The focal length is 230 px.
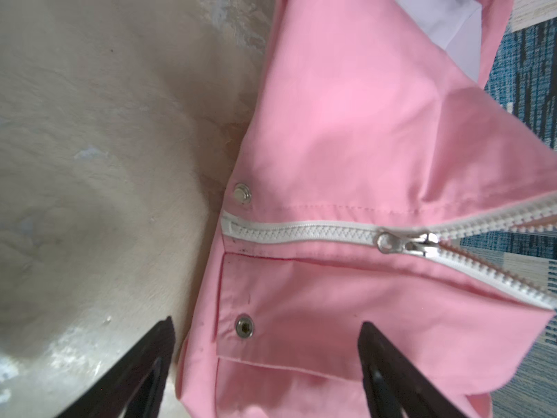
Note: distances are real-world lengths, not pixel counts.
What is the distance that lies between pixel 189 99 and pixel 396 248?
138 millimetres

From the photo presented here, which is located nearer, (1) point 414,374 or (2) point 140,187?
(1) point 414,374

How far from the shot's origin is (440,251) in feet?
0.379

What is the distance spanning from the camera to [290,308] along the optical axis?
0.127 metres

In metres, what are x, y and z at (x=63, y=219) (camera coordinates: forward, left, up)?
(0.102, 0.099, -0.004)

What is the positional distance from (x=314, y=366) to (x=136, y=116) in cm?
15.0

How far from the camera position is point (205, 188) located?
149 millimetres

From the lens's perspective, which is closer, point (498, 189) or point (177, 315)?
point (498, 189)

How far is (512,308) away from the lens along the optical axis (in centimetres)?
11.7

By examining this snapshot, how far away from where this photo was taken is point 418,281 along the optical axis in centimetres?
11.8

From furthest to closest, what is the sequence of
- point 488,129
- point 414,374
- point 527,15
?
point 527,15
point 488,129
point 414,374

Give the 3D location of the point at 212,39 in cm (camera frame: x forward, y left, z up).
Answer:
(14.4, 4.3, 10.1)

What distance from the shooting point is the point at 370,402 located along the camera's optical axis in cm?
8.8

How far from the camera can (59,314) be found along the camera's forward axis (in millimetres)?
103

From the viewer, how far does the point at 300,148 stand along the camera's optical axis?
111mm

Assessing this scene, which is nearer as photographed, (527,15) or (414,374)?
(414,374)

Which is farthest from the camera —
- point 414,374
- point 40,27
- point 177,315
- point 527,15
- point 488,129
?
point 527,15

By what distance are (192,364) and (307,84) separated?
0.477 ft

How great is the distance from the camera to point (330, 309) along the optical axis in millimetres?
122

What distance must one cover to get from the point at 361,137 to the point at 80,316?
158 millimetres

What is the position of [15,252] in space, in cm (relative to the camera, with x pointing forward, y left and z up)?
(9.2, 11.1, -1.7)

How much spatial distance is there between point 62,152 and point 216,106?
0.085 m

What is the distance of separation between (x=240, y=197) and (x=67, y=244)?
82mm
